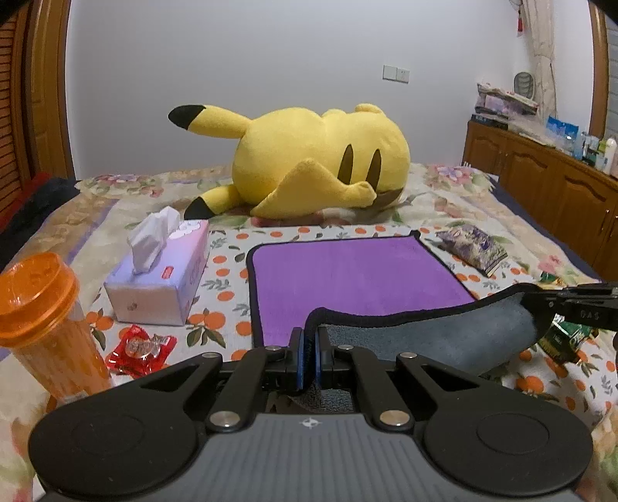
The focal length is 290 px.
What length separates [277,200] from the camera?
0.51 meters

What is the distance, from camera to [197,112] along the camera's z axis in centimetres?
47.3

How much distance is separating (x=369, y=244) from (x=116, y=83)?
168.6cm

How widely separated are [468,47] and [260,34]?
4.450 feet

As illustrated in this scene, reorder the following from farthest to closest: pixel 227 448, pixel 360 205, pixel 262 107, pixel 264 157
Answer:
1. pixel 262 107
2. pixel 360 205
3. pixel 264 157
4. pixel 227 448

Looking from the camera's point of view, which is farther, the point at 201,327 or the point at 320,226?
the point at 320,226

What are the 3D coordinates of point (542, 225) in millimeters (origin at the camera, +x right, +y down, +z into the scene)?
(1216, -222, 1146)

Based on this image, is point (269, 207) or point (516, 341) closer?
point (516, 341)

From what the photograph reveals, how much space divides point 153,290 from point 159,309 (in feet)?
0.08

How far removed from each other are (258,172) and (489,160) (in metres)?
1.64

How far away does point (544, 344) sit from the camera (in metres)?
0.28

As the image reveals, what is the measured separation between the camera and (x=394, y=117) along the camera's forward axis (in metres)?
1.54

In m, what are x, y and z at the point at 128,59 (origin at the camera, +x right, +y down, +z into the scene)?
(-1.019, -1.157, 1.032)

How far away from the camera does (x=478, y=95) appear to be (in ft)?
4.89

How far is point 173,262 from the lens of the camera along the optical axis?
292 mm

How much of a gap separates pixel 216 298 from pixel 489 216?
29.03 inches

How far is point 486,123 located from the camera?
145.5 cm

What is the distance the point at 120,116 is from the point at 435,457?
1858mm

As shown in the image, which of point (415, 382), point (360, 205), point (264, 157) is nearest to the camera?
point (415, 382)

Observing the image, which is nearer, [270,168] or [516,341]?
[516,341]

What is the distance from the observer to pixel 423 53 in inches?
51.64

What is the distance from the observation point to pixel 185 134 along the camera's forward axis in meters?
1.38

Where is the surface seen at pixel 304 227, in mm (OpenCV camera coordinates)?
(-14, -72, 512)
